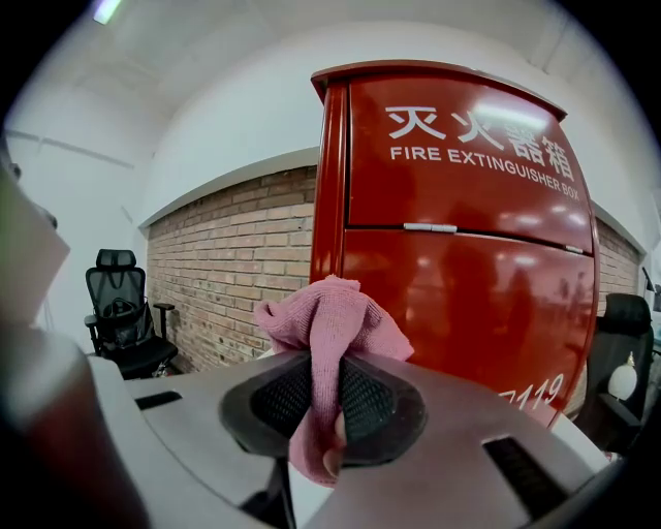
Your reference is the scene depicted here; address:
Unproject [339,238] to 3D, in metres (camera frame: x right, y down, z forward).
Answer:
(0.008, -0.024, 0.110)

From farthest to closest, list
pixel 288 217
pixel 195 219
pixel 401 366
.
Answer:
1. pixel 195 219
2. pixel 288 217
3. pixel 401 366

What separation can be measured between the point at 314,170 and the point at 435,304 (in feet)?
2.20

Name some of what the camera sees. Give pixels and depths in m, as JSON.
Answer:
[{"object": "pink cloth", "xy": [333, 315], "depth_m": 0.093}, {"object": "upright fire extinguisher box", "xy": [465, 257], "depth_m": 0.083}]

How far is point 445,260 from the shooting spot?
88 millimetres

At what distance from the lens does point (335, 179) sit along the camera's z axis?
112mm

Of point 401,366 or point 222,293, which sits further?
point 222,293

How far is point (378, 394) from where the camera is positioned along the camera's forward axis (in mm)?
61

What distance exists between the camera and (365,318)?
0.10 m

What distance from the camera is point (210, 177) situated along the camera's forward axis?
56.9 centimetres

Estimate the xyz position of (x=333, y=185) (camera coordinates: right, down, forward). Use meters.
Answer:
(0.004, -0.067, 0.113)

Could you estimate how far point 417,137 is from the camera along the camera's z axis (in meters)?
0.09

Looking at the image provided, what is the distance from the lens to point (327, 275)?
4.42 inches

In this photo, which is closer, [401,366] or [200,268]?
[401,366]

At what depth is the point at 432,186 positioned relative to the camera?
0.09 metres

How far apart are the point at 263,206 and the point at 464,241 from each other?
0.74 m

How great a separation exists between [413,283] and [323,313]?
6.1 cm
